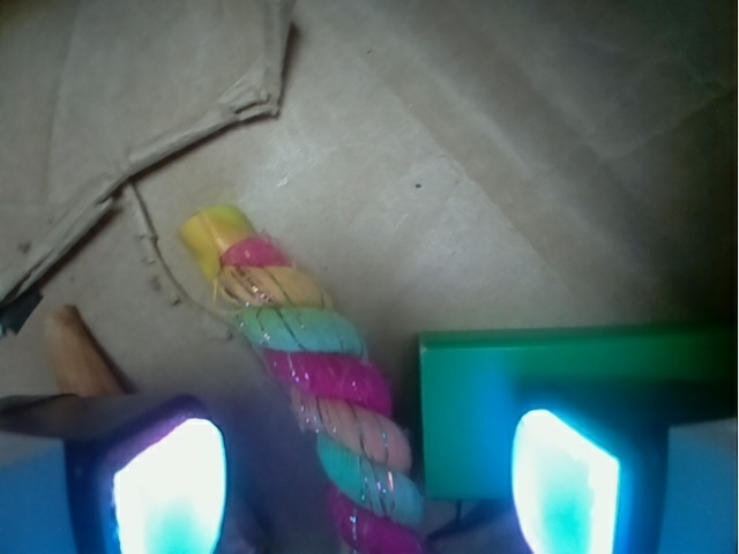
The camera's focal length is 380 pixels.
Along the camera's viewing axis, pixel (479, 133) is 7.4 cm out.
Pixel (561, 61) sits 7.2 cm from the camera.
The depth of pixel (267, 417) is 7.7 cm.
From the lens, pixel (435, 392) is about 6.9 cm away.
